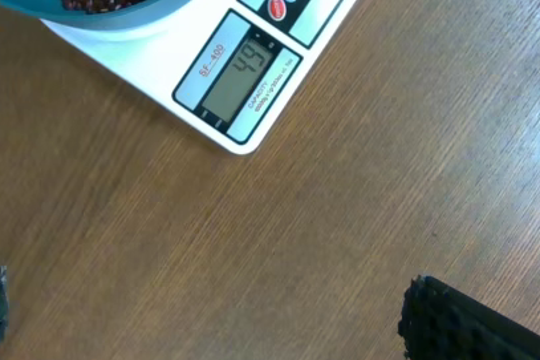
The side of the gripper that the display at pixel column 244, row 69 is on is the right.
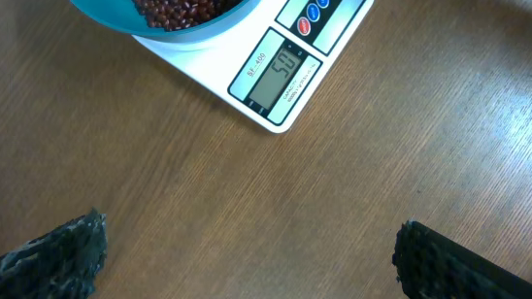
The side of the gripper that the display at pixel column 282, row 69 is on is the right.
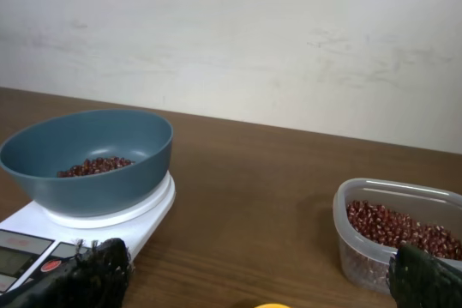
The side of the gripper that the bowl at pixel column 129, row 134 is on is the left.
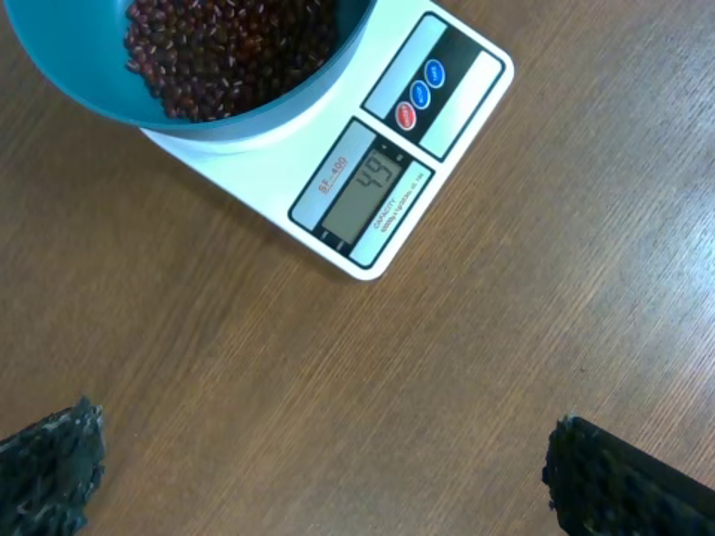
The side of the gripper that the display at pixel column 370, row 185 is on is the right.
